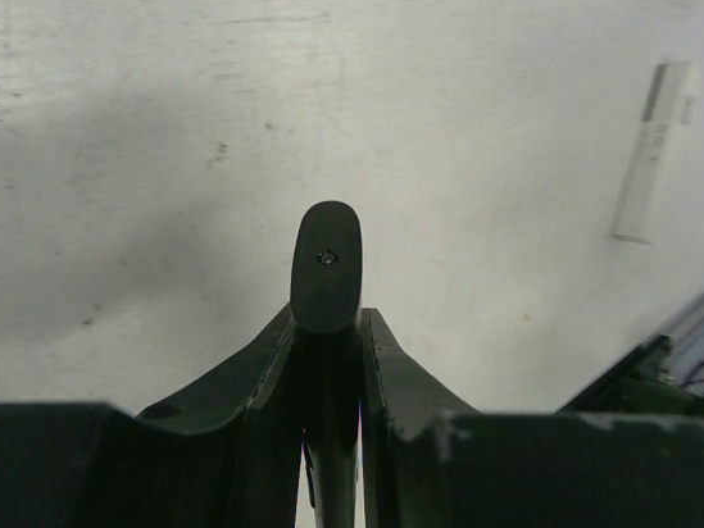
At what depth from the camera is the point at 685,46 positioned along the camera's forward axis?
0.441m

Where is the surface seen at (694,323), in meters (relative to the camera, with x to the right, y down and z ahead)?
(0.412, 0.072, 0.602)

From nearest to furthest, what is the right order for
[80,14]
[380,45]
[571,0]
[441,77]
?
[80,14] → [380,45] → [441,77] → [571,0]

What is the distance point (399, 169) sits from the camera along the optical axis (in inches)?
10.57

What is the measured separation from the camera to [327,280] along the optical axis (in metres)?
0.102

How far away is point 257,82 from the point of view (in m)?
0.210

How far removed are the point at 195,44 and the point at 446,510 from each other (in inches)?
7.90

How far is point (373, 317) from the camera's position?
0.428 feet

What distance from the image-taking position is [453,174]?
295 millimetres

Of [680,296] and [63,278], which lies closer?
[63,278]

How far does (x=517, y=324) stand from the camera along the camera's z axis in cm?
36.8

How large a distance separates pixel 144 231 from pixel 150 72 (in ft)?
0.195

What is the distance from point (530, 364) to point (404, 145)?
21.8cm

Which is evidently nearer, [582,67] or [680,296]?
[582,67]

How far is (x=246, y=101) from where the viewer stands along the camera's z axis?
209mm

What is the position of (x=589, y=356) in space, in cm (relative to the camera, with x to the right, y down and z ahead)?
(21.2, 8.3, 45.0)

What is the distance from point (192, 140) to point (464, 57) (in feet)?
0.541

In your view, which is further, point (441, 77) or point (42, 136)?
point (441, 77)

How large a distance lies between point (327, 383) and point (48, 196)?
0.457 feet

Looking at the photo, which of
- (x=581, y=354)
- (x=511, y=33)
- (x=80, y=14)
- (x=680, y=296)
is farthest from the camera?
(x=680, y=296)

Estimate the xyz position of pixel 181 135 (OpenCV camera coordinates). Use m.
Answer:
(-0.067, -0.050, 0.196)

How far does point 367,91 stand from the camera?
0.805 ft

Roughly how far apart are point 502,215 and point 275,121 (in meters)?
0.176
